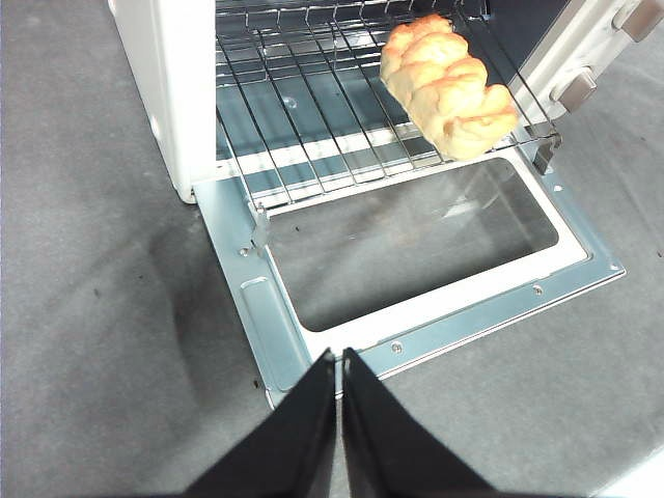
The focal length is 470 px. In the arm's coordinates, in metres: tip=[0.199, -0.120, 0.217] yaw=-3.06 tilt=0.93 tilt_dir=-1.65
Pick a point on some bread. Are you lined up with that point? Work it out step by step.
Bread: pixel (430, 72)
Going straight down, the gripper lands at: (276, 467)
Gap right in the picture ≈ 0.075 m
Gap up in the picture ≈ 0.224 m
Picture right, in the arm's axes = (cos(yaw), sin(yaw)) = (cos(-3.06), sin(-3.06)) = (-0.997, -0.082)
Picture up, in the arm's axes = (-sin(yaw), cos(yaw)) = (0.082, -0.997)
Move = gap right × picture right + gap up × picture up = 0.075 × (-0.997, -0.082) + 0.224 × (0.082, -0.997) = (-0.056, -0.229) m
Target = tip + move = (0.199, -0.120) + (-0.056, -0.229) = (0.143, -0.349) m
Length of the move = √((-0.056)² + (-0.229)²) = 0.236 m
Lined up (within 0.02 m)? 0.236 ≥ 0.02, so no
